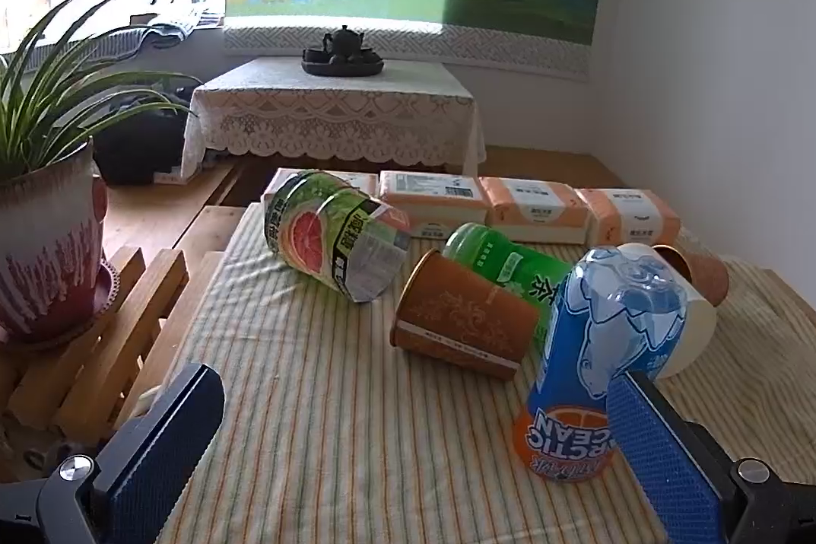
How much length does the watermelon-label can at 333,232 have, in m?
0.125m.
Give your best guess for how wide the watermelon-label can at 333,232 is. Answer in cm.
Maybe 7.8cm.
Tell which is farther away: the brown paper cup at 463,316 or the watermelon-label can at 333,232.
I think the watermelon-label can.
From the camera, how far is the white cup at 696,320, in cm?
Approximately 29.1cm.
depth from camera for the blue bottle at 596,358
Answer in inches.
The camera is 7.7in from the blue bottle at 596,358.
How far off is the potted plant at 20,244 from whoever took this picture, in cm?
23.6cm, roughly.
